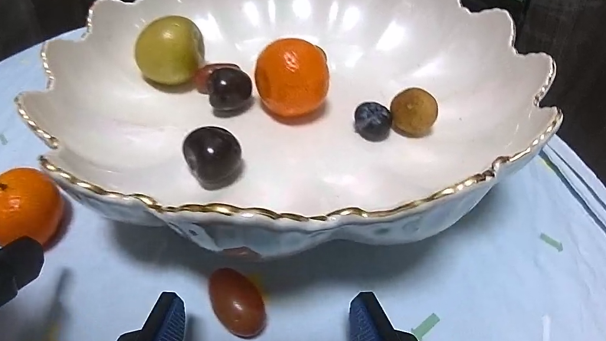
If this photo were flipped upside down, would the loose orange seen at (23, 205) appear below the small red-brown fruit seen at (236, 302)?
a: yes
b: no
a
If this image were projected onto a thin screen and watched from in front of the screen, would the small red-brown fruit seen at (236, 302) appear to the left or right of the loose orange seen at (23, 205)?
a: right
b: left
a
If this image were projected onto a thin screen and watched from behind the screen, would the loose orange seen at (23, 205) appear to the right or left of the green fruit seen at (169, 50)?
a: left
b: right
b
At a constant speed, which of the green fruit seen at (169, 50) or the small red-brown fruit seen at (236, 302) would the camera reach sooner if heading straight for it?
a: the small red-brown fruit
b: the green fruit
a
